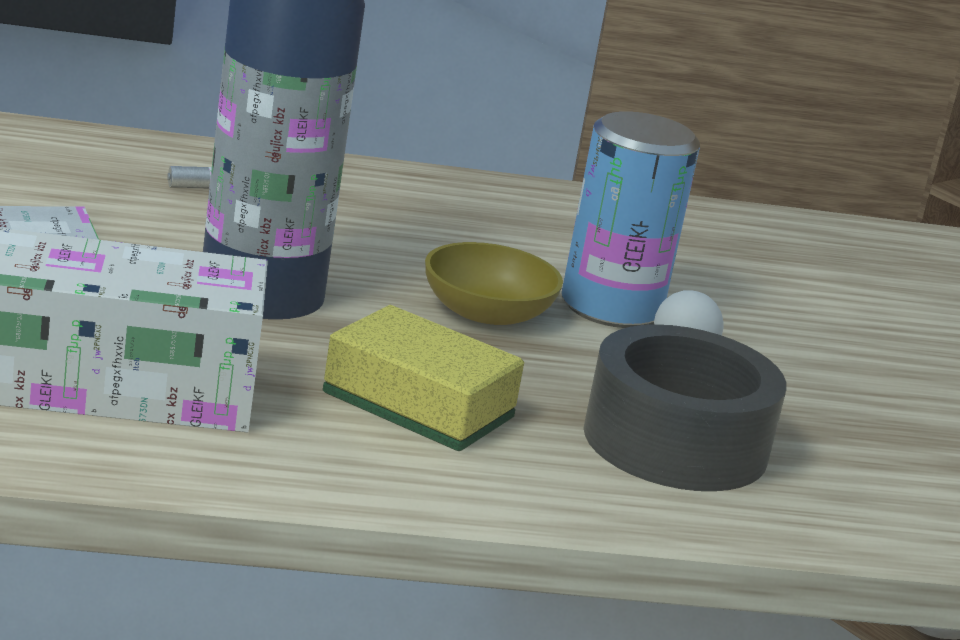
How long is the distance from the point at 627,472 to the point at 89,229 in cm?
38.0

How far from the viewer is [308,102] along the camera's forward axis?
3.583 feet

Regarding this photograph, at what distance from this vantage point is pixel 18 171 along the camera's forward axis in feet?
4.23

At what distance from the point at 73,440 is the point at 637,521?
0.950ft

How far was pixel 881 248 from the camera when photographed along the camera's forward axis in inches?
55.74

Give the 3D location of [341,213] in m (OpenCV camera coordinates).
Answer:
(-0.093, -0.072, 1.312)

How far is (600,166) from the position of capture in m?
1.18

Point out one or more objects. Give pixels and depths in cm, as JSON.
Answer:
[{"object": "can", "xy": [629, 218], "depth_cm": 118.0}]

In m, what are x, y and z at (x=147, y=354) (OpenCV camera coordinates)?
(-0.170, 0.018, 0.995)

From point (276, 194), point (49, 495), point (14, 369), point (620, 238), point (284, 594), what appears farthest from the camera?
point (284, 594)

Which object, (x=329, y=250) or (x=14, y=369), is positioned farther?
(x=329, y=250)

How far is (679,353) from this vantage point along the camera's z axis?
110.4 centimetres

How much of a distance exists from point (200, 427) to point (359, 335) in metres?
0.10

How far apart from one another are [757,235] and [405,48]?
10.470ft

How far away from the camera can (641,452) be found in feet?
3.40

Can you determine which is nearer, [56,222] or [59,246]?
[59,246]

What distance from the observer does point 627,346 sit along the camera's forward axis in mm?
1076

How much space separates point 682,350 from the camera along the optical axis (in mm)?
1103
